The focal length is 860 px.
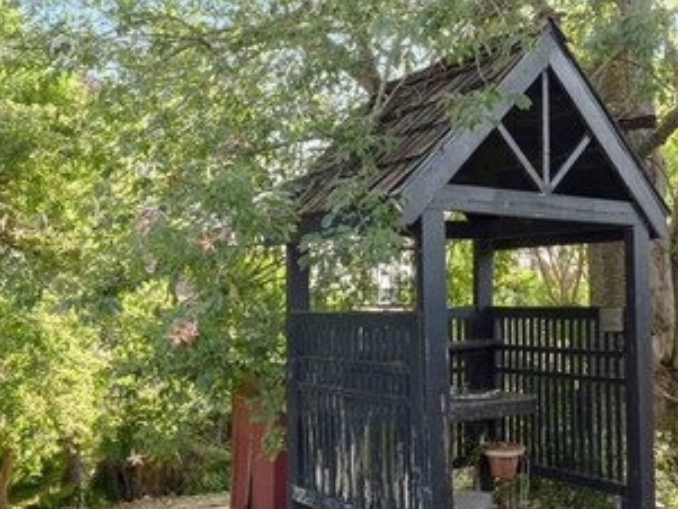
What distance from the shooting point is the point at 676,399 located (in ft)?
24.9

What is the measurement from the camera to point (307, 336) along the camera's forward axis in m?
5.83

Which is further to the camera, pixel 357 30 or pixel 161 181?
pixel 161 181

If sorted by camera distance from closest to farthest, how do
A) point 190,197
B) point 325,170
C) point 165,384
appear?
1. point 190,197
2. point 325,170
3. point 165,384

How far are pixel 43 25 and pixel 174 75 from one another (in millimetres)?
1278

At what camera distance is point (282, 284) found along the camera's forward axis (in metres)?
7.19

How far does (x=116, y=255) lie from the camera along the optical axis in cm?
555

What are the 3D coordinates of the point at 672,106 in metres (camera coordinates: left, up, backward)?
(-2.91, 1.30, -7.29)

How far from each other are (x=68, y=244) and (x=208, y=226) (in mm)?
4891

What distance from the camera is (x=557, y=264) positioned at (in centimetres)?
1257

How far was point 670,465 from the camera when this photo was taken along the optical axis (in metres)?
7.22

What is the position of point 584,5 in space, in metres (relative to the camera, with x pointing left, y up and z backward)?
(-2.27, 2.30, -7.86)

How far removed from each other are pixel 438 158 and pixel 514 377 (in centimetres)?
254

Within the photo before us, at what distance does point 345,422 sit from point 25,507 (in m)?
6.95

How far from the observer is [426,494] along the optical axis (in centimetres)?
453

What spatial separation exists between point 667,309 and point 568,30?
2.78 m

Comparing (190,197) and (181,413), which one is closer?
(190,197)

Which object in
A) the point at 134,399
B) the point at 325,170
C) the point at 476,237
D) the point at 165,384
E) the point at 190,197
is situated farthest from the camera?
the point at 134,399

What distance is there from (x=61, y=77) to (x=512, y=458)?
16.6 feet

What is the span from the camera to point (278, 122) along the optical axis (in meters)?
5.52

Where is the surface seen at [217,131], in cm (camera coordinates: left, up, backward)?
(76, 78, -581)

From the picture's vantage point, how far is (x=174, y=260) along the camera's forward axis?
4.43 m
